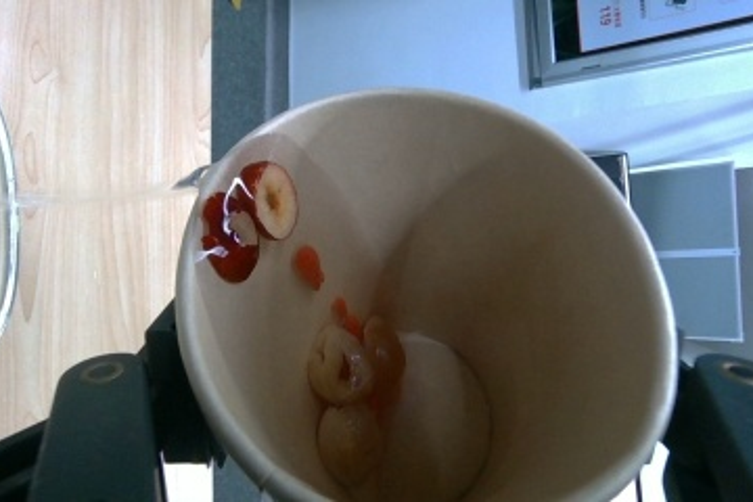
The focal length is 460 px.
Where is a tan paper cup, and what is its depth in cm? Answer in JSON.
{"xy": [475, 235], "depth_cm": 11.2}
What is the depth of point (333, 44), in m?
1.623
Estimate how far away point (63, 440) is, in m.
0.054
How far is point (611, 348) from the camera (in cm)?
7.7
